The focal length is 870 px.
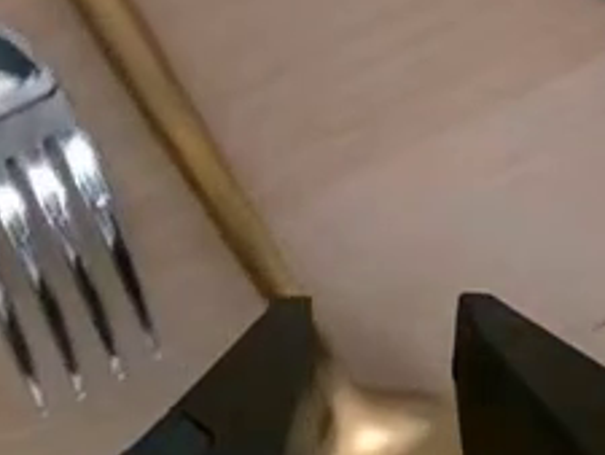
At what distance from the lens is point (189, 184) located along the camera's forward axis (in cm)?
12.5

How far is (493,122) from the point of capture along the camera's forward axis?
0.13m

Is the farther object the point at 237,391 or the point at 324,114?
the point at 324,114

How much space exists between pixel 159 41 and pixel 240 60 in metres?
0.01

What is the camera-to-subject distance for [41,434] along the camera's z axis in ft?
0.40

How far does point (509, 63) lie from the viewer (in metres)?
0.13

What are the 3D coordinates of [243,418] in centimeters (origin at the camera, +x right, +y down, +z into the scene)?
(-0.5, 1.6, 7.3)

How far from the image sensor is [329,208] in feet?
0.42

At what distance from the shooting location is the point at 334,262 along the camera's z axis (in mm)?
128

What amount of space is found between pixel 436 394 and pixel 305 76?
5.1 centimetres

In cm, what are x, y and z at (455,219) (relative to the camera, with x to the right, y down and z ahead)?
(2.3, -0.1, 13.1)

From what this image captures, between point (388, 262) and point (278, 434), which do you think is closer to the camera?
point (278, 434)

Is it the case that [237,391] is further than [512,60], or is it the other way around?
[512,60]

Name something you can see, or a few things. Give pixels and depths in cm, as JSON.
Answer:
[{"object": "gold fork", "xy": [98, 1], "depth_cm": 12.3}]

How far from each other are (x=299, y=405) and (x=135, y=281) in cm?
5.2

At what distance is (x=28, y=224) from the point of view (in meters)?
0.12

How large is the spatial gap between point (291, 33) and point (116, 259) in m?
0.04

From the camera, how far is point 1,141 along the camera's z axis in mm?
120
